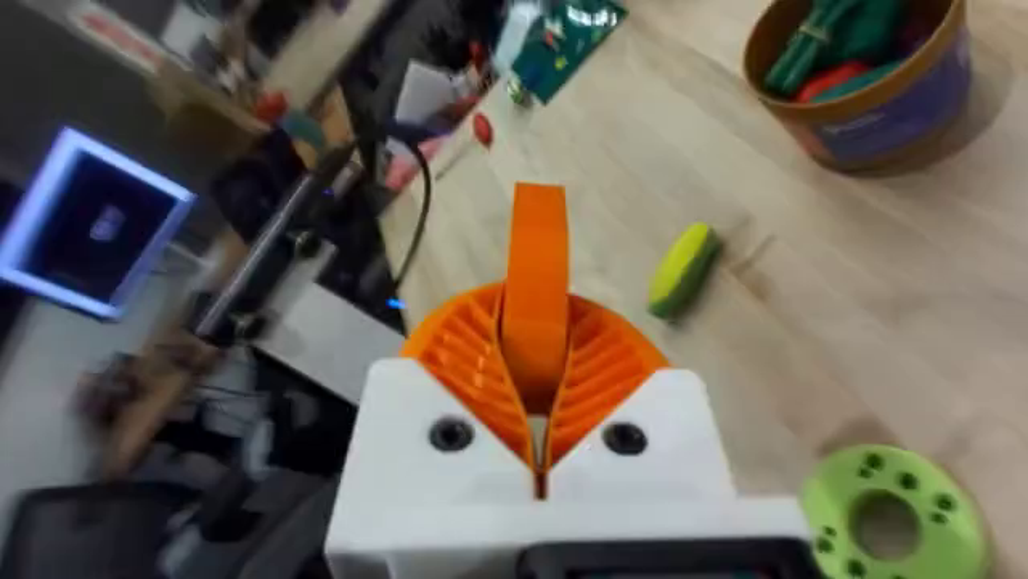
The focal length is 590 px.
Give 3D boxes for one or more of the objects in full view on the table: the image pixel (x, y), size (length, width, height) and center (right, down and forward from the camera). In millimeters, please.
green and yellow object: [683, 271]; [84, 23, 37]; [146, -13, 499] mm

